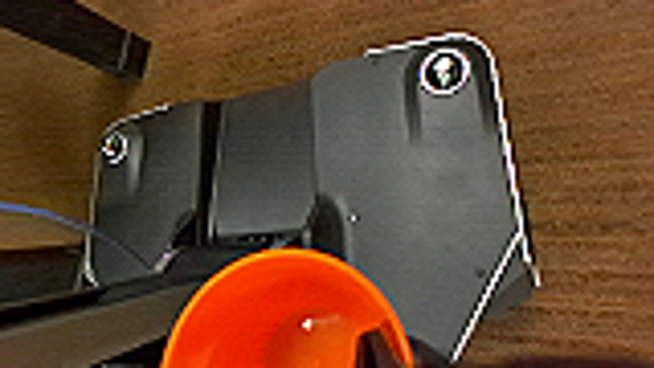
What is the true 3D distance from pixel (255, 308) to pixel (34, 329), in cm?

It comes to 11.3 centimeters.

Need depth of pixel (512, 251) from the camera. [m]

Around 0.371 meters.

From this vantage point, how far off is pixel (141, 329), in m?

Its depth is about 0.228 meters.

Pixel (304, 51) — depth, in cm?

About 62.6 centimeters from the camera.

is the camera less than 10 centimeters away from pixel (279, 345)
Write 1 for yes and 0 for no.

0

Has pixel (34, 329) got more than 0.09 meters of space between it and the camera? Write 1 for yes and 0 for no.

1

